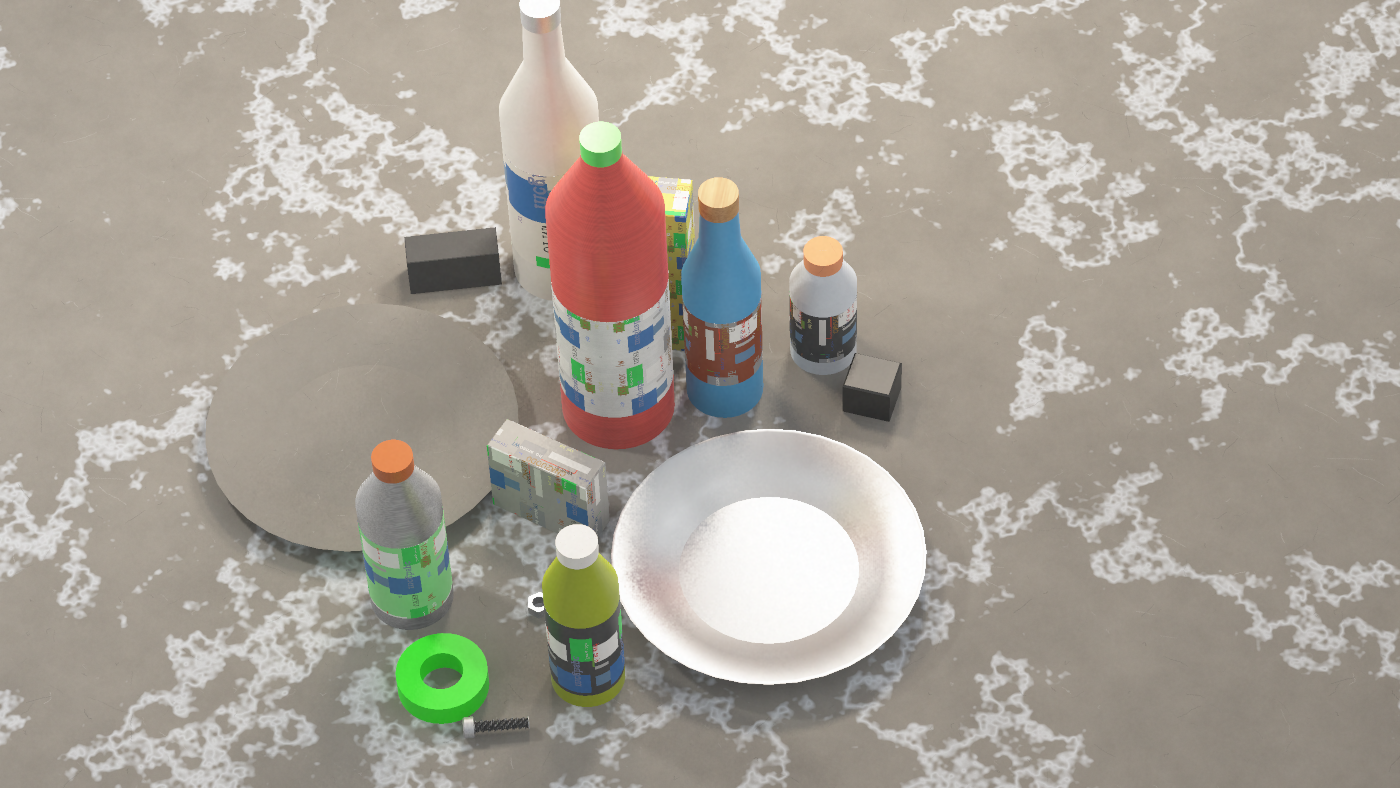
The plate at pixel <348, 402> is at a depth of 3.1 m.
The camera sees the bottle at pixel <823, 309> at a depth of 3.0 m.
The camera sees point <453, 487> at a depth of 3.0 m.
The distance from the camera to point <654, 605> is 2.9 m.
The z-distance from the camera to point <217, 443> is 3.0 m.
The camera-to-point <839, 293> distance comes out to 3.0 m.
